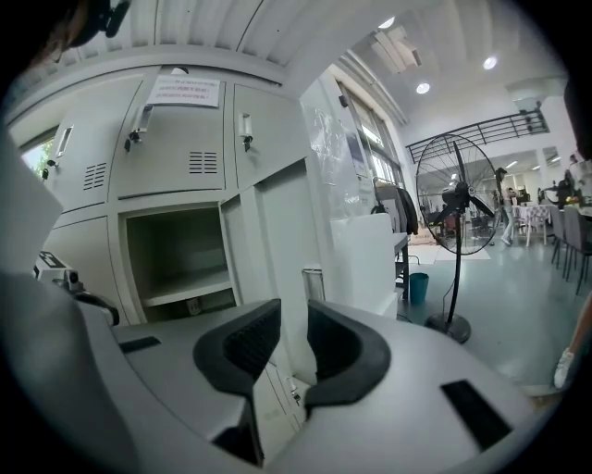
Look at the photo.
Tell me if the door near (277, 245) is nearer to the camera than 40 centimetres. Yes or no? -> Yes
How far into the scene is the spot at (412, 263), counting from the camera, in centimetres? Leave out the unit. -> 219.7
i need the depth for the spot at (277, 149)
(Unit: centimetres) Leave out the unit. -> 40.7
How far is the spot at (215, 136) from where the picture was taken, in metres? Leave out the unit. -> 0.300
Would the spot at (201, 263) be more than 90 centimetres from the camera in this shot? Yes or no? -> No
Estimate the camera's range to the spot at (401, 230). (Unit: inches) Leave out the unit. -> 64.5
